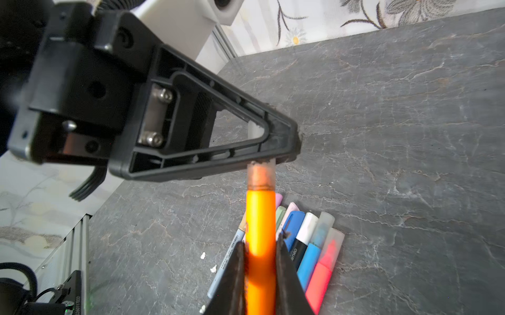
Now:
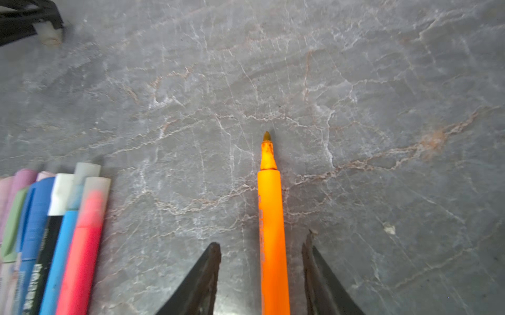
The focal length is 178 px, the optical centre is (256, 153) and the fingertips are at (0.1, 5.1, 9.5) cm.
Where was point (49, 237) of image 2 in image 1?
[296, 256]
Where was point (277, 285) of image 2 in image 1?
out of view
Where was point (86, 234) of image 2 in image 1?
[326, 273]
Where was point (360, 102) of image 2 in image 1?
out of view
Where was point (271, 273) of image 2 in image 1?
out of view
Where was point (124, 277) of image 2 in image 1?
out of view
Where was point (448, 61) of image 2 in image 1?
out of view
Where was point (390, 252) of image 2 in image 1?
out of view
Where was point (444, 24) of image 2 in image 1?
out of view
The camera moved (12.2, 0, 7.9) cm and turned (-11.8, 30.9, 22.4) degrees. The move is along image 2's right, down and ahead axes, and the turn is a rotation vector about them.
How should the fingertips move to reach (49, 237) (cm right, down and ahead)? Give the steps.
Same point in image 1: (296, 256)
Lens distortion: small
Corrected for the turn = (296, 256) rotated by (11.8, -30.9, -22.4) degrees = (227, 208)
Shift in x = 227 - 49 = 178 px
Pixels from centre = 227 - 256 = -29 px
Depth = (focal length * move right - pixels from centre * move ahead) / shift = (178 * 12.2 - (-29) * 7.9) / 178 = (2171.6 - (-229.1)) / 178 = 2400.7 / 178 = 13.5 cm
Right of the camera ~ -15.7 cm
Down from the camera ~ 6.0 cm
From the fingertips = (right, down, depth) - fingertips = (-15.7, 6.0, 13.5) - (0.1, 5.1, 9.5) = (-15.8, 0.9, 4.0) cm
Between the fingers? no
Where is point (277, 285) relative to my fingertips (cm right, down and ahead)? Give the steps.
Same point in image 1: out of view, so can't triangulate
Depth ~ 9.7 cm
Right of the camera ~ 1.1 cm
Down from the camera ~ 6.8 cm
From the fingertips = (right, down, depth) - fingertips = (1.1, 6.8, 9.7) - (0.1, 5.1, 9.5) = (1.0, 1.7, 0.2) cm
Between the fingers? maybe
